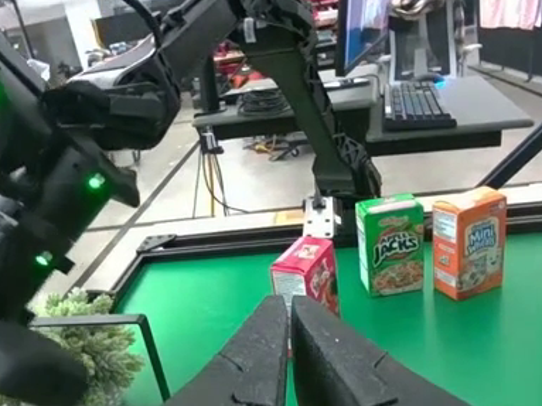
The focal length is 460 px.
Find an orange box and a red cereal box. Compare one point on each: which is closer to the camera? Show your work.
Orange box: at (470, 214), depth: about 51.8 cm
Red cereal box: at (303, 270), depth: about 45.8 cm
Depths: 45.8 < 51.8
Answer: red cereal box
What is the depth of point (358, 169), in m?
0.663
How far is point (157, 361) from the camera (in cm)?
33.9
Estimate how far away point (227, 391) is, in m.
0.062
